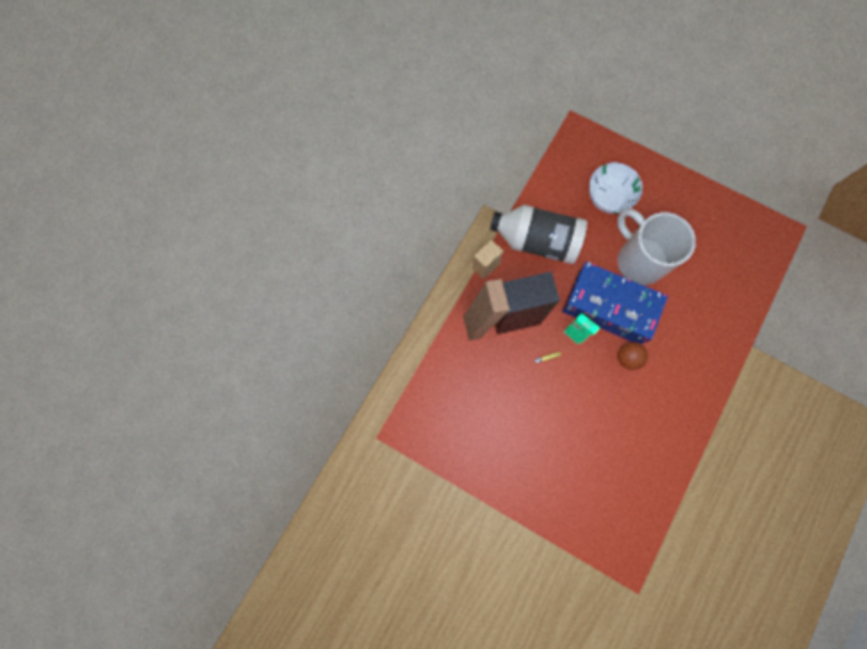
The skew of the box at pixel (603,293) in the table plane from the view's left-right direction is 25 degrees.
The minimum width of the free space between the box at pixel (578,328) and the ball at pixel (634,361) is 52 millimetres.
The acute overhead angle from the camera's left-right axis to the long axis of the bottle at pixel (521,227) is 16 degrees.
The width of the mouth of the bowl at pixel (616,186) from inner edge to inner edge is 79 millimetres.
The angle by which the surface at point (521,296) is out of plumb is 90 degrees.
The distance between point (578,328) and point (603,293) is 72 millimetres.
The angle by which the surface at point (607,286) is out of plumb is 90 degrees.
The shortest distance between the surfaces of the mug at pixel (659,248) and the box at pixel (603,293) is 20 millimetres.
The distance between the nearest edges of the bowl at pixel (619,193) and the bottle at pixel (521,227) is 37 millimetres.
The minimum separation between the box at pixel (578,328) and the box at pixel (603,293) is 19 millimetres.
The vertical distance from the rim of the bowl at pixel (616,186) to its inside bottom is 34 millimetres.
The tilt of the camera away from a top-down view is 13 degrees.
